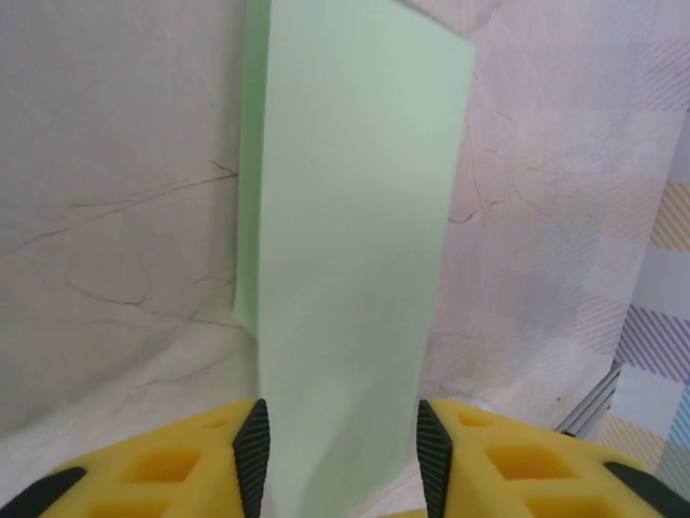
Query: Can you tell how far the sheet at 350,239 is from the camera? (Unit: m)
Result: 0.141
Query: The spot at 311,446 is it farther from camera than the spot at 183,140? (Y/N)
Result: Y
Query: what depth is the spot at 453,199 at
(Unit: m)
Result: 0.185
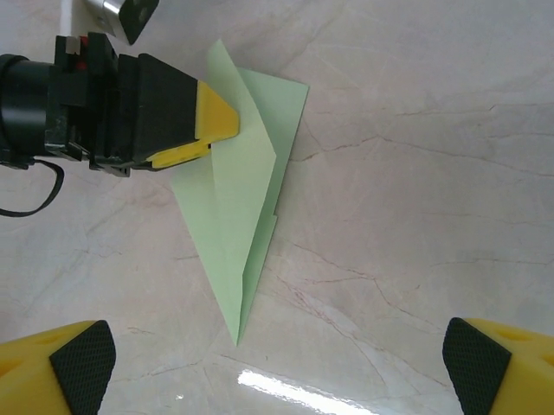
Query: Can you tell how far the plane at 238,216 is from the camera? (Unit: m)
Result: 0.246
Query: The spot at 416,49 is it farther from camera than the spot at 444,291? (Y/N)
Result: Y
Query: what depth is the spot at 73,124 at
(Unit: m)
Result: 0.173
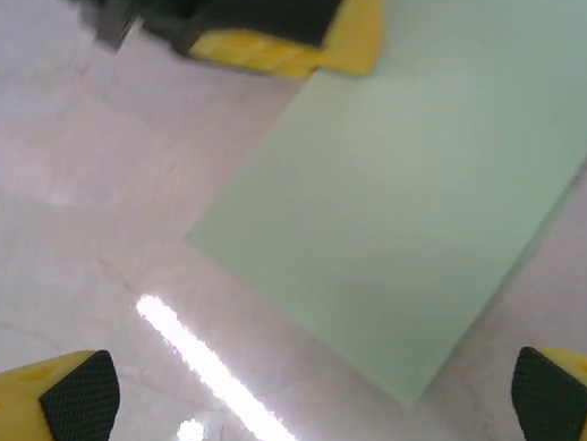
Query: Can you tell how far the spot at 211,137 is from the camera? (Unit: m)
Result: 0.193
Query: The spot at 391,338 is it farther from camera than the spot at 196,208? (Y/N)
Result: N
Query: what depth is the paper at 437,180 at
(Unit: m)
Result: 0.163
